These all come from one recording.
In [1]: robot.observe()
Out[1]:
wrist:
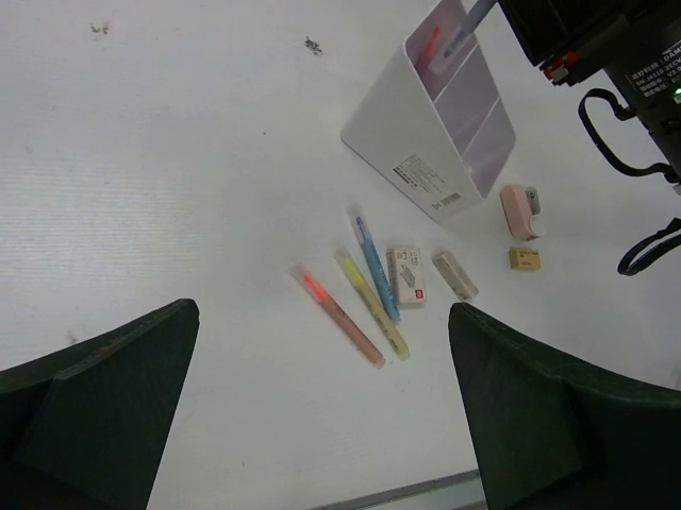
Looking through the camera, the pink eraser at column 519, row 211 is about 46 cm away.
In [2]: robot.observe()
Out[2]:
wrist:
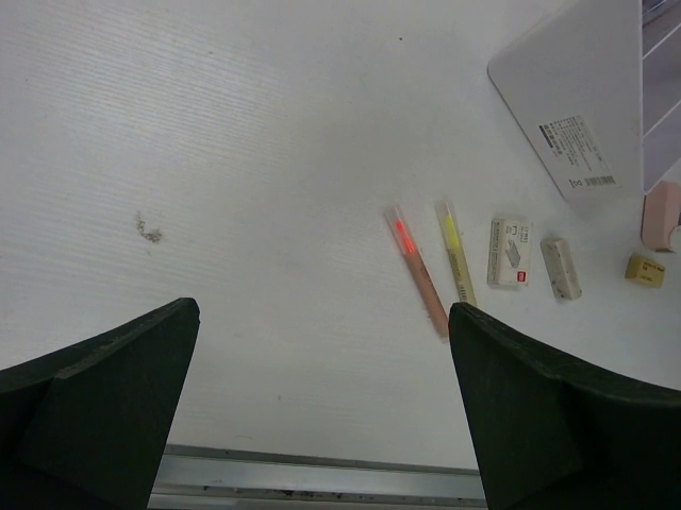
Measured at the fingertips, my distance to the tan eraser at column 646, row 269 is 37 cm.
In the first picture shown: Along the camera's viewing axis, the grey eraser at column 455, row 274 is 41 cm out.
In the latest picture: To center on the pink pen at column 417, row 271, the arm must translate right.
